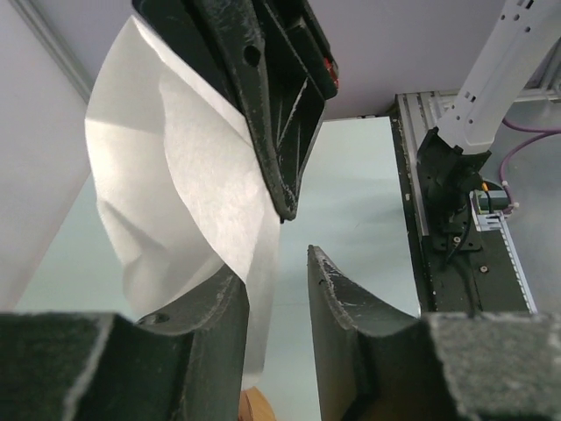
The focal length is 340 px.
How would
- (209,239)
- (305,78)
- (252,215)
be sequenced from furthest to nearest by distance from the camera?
(305,78), (252,215), (209,239)

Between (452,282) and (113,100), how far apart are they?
50.9cm

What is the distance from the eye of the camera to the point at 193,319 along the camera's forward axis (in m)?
0.075

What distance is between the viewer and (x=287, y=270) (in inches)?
22.30

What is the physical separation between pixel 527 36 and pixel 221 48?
1.147 ft

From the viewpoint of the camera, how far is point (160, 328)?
0.230 ft

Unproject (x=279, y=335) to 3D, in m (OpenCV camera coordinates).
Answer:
(-0.006, 0.181, 0.505)

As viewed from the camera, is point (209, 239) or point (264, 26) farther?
point (264, 26)

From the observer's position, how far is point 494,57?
1.238 ft

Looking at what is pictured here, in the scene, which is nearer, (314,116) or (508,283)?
(314,116)

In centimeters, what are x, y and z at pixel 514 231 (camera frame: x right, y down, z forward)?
(36.3, 3.0, 53.4)

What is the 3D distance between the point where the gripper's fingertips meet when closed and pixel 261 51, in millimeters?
97

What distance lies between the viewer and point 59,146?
0.748 meters

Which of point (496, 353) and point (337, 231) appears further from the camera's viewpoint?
point (337, 231)

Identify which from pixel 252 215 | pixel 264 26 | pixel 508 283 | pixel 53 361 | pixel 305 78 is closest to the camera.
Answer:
pixel 53 361

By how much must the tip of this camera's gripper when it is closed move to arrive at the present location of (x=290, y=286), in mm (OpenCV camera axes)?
(13, 100, 400)

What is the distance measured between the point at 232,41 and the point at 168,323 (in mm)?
136

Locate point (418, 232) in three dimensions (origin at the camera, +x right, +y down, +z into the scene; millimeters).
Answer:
(224, 33, 565)

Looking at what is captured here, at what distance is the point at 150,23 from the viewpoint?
0.551ft

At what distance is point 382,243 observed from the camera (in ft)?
1.857

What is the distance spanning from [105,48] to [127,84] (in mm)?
780

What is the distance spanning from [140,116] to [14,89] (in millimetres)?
739

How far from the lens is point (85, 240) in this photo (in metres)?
0.685

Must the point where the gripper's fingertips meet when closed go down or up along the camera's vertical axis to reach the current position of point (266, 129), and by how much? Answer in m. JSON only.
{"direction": "up", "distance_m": 0.059}

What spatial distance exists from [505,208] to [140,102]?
59.9 cm

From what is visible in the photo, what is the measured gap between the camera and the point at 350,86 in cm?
77.2

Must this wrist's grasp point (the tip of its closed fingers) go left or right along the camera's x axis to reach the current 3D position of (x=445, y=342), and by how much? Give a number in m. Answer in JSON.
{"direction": "right", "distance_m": 0.018}
